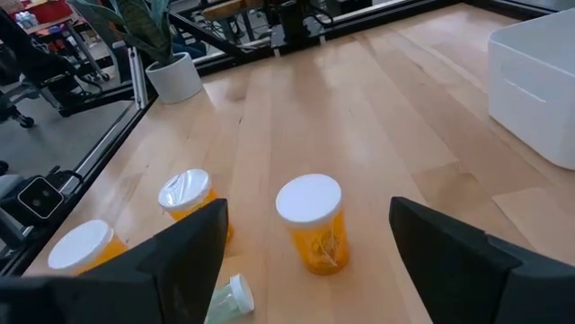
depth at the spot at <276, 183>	319 millimeters
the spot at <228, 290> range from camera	207 millimeters
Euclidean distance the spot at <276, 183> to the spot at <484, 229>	193 millimeters
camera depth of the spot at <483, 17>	539 millimeters
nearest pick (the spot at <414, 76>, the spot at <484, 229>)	the spot at <484, 229>
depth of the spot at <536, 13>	452 millimeters
